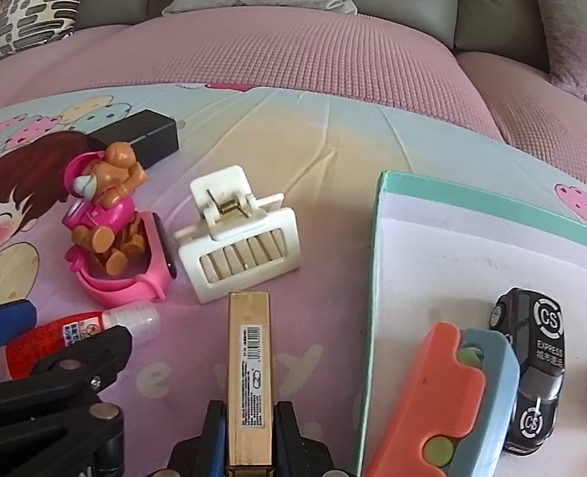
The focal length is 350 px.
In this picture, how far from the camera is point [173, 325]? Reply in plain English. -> Along the camera's viewing axis, point [173, 325] is 5.7 in out.
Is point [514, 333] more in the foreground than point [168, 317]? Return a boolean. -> true
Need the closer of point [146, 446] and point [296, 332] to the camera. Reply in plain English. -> Comparing point [146, 446] and point [296, 332], the smaller distance from the camera belongs to point [146, 446].
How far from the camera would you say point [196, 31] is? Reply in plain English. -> The z-distance from the camera to point [196, 31] is 19.4 in.
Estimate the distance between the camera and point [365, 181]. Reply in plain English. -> By my estimate, point [365, 181] is 8.4 in from the camera.
